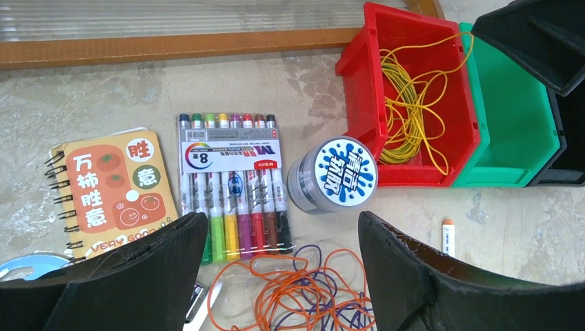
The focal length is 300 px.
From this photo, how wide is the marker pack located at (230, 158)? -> 0.095 m
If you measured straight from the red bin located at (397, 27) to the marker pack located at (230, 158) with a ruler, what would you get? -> 0.223 m
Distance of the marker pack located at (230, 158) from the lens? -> 0.281 m
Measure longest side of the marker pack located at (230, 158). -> 0.140 m
